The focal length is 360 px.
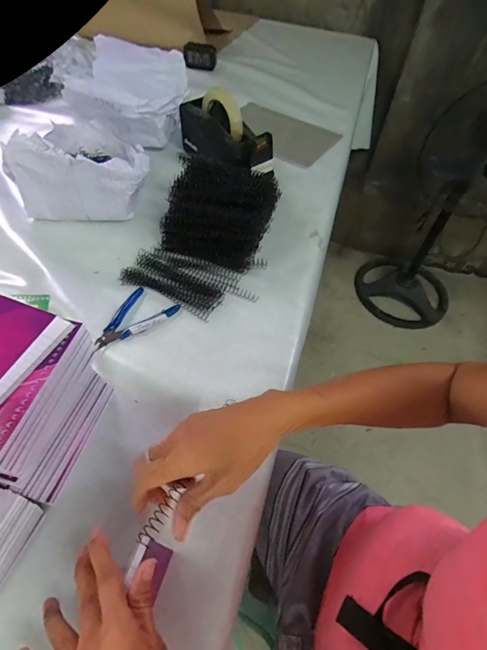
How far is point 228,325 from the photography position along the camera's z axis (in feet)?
1.64

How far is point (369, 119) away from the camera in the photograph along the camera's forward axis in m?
1.52

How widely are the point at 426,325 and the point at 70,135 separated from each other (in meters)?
1.58

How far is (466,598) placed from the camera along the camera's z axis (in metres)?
0.22

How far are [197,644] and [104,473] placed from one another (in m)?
0.17

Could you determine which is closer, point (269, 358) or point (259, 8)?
point (269, 358)

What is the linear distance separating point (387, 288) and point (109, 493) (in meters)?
1.56

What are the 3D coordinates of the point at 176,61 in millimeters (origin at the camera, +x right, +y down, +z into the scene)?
(-139, -547, 744)

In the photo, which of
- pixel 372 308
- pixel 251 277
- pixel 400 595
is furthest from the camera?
pixel 372 308

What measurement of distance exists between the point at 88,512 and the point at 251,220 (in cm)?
43.5

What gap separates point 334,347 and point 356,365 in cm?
10.8

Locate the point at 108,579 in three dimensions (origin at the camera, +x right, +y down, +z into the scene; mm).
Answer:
(-97, 181, 256)

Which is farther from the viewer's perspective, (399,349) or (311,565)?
(399,349)

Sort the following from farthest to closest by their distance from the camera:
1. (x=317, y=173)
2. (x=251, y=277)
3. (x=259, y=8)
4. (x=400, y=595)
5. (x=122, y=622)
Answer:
1. (x=259, y=8)
2. (x=317, y=173)
3. (x=251, y=277)
4. (x=400, y=595)
5. (x=122, y=622)

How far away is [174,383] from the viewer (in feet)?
1.47

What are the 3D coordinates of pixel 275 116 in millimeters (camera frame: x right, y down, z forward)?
(81, -528, 906)

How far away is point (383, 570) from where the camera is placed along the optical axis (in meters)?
0.37

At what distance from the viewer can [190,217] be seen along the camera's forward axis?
0.57m

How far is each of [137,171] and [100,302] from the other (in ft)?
0.71

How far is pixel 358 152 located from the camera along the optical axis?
5.589 feet

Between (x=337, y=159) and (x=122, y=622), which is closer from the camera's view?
(x=122, y=622)

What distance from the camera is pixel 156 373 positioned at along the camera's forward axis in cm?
45.3

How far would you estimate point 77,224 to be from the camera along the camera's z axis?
612 millimetres
